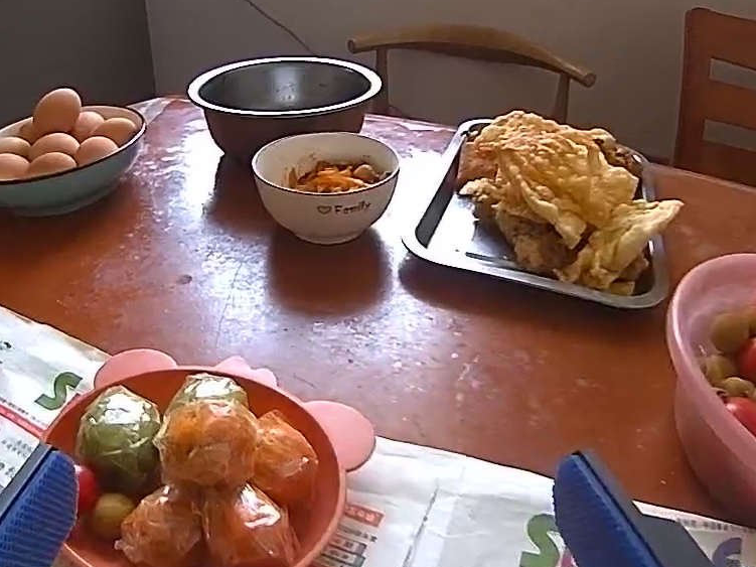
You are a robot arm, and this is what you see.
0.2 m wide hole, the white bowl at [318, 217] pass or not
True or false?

true

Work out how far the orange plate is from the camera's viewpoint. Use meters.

0.259

